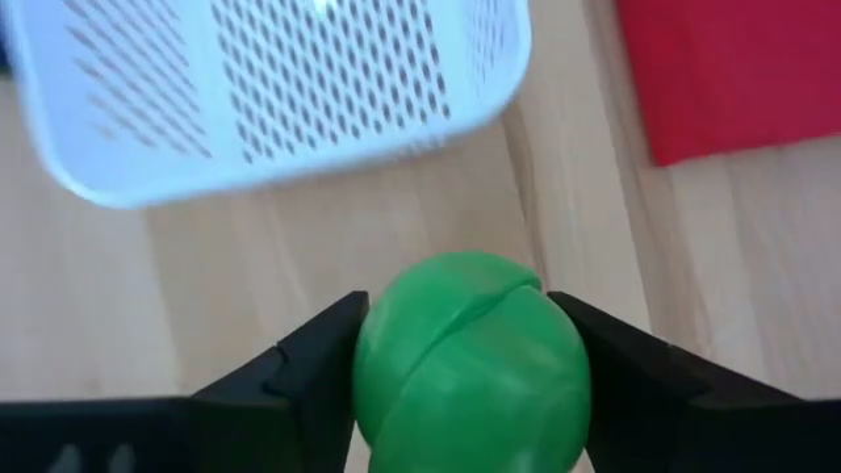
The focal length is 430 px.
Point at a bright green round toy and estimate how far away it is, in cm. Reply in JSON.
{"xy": [471, 369], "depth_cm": 6.6}
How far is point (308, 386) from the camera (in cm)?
6.4
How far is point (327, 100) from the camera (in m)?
0.200
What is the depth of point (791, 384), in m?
0.196
